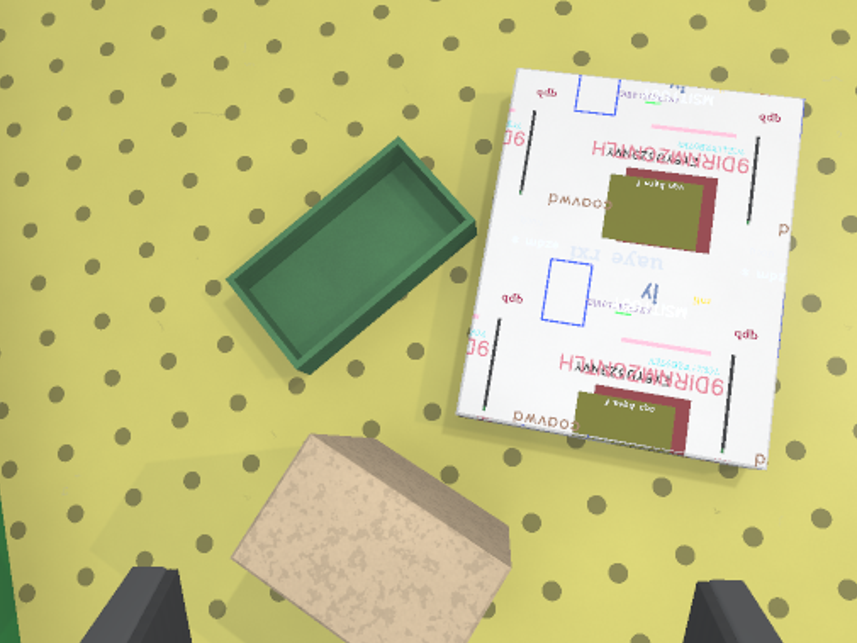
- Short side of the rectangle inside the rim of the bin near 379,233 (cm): 4
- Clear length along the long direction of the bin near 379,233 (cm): 7
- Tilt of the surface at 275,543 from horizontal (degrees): 0
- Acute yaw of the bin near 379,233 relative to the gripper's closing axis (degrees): 41
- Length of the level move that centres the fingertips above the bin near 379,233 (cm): 10
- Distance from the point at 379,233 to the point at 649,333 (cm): 10
